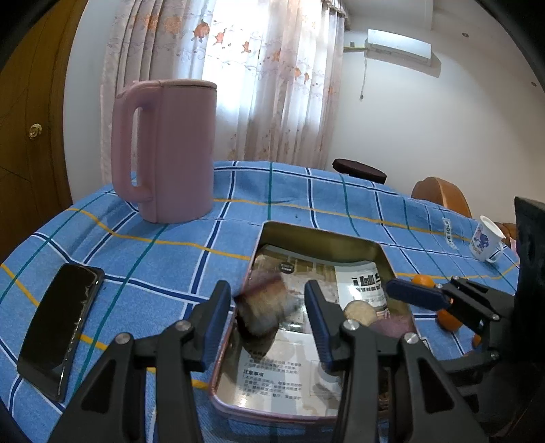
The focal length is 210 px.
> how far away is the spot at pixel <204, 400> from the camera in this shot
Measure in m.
around 0.104 m
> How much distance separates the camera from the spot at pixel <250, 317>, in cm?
around 10.6 cm
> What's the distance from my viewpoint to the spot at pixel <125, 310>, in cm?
around 15.1 cm
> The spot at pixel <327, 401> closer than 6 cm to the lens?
no
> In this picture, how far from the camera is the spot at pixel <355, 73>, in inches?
around 71.4 in
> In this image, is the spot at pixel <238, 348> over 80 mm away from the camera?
yes
